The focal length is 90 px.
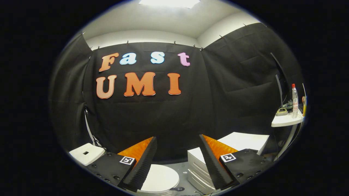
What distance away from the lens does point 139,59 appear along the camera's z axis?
1.014 m

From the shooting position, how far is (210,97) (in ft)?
4.369

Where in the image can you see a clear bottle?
(294,100)

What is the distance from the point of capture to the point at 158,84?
107.7 centimetres

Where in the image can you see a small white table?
(286,121)

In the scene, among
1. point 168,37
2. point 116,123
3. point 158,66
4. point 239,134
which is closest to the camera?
point 239,134

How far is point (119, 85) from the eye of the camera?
0.915 m

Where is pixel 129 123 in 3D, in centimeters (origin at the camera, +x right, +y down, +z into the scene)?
(-57.4, 30.5, 93.4)

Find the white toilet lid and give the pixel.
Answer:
[161,178]

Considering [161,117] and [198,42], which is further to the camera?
[198,42]

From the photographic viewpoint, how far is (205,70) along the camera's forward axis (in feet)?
4.467

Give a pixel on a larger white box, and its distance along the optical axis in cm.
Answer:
(245, 142), 44.2 cm

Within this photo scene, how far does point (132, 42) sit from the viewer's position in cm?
98.6

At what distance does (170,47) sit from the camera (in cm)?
120.7

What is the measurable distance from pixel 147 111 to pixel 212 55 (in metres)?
1.459

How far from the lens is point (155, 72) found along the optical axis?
107.4 centimetres

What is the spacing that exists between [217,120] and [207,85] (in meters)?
0.644

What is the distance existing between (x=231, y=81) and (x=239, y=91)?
0.201 meters

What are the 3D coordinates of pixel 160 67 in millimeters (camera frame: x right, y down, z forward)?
(-229, -523, 1104)

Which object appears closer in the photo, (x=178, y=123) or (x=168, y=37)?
(x=178, y=123)

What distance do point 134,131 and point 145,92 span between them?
1.863 feet
